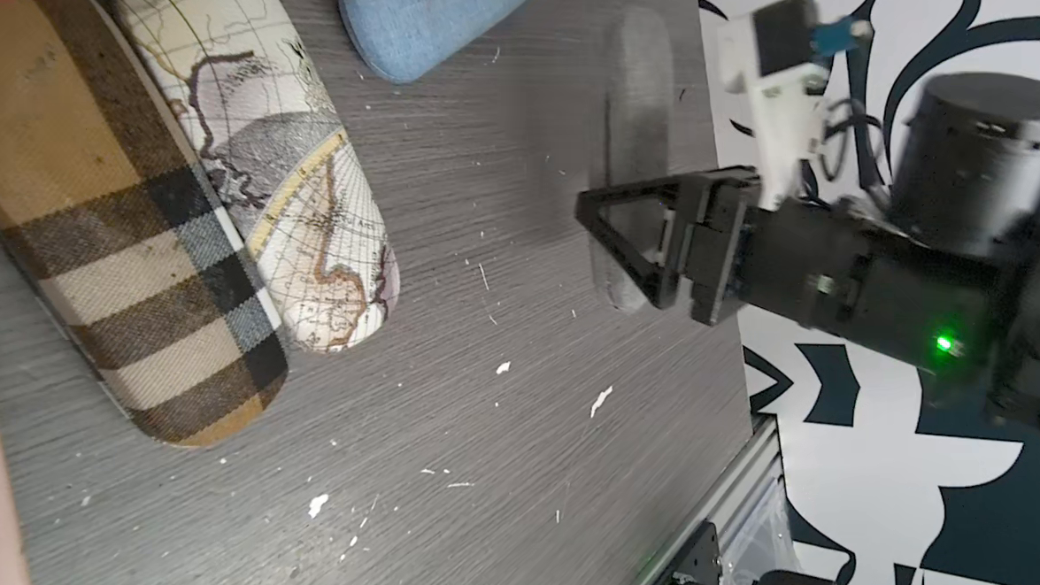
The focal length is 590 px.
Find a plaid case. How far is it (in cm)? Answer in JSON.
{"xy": [91, 197], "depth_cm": 18.3}
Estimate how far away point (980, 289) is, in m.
0.243
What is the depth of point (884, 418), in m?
0.708
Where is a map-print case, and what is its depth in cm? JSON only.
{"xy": [255, 140], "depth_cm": 22.5}
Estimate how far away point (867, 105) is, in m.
0.639
